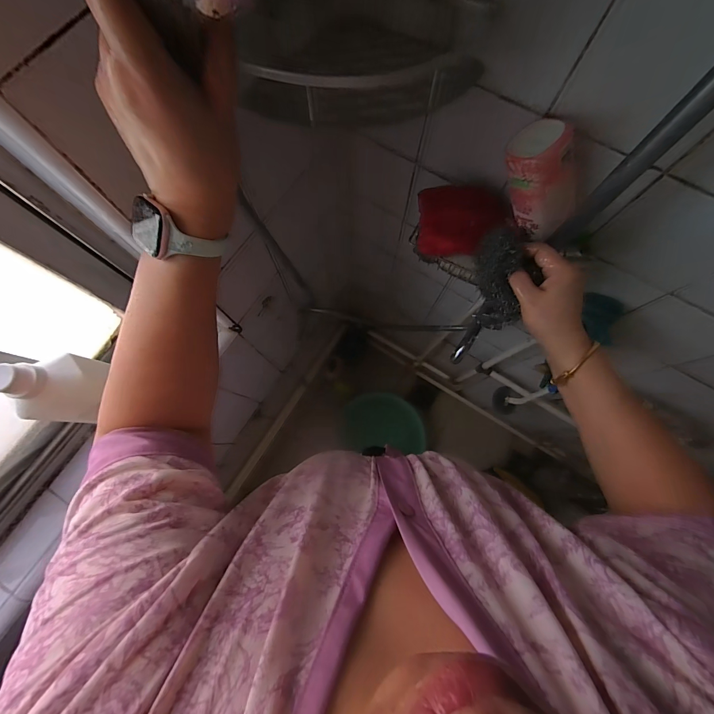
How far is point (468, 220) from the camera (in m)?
0.50
